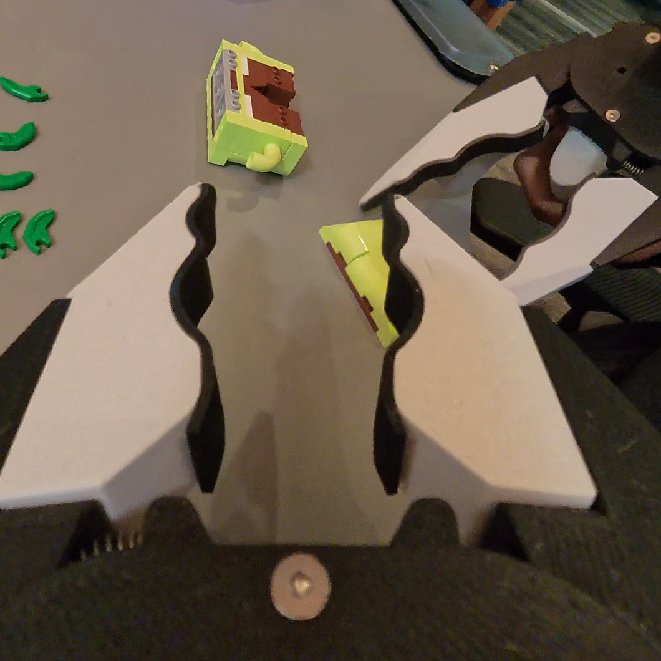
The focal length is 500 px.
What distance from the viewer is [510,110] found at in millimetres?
226

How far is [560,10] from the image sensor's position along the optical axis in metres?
3.586

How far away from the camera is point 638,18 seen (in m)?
4.333

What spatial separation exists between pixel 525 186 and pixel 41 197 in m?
0.240

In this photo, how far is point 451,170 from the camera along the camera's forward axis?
0.787 feet

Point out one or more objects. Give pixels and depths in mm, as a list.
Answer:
- grey table (73, 9): 231 mm

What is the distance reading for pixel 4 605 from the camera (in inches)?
2.20

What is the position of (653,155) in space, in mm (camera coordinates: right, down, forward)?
(135, -76, 207)

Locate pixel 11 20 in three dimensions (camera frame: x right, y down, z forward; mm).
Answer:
(-151, -147, 208)

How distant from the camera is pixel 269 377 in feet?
0.622

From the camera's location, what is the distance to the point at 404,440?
76 millimetres

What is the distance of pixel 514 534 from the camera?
68 mm
